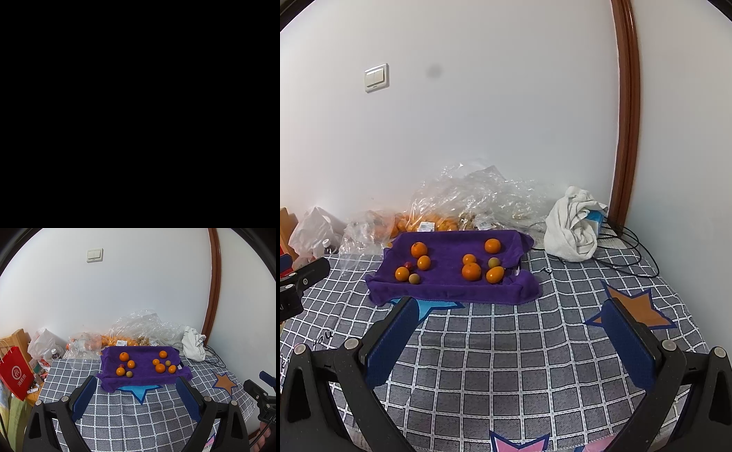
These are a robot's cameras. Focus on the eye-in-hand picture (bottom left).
(1) Hey, which is nearer the camera, the purple towel at column 144, row 365 or the surface at column 130, row 299? Answer in a sentence.
Solution: It's the purple towel at column 144, row 365.
(2) The surface at column 131, row 428 — depth (millimetres)? Roughly is fine. Answer in a sentence.
Solution: The surface at column 131, row 428 sits about 232 millimeters away.
(3) Say which is nearer to the lens: the surface at column 141, row 411 or the surface at column 222, row 323. Answer in a sentence.
Solution: I'd say the surface at column 141, row 411.
(4) Judge whether the surface at column 91, row 333 lies more than 400 millimeters away from the camera. (Y/N)
Solution: Y
(5) What is the true 3D distance from the purple towel at column 144, row 365 to the surface at column 216, row 340 (millimetres)? Roughly is fine. Answer in a sentence.
Solution: The distance is about 593 millimeters.
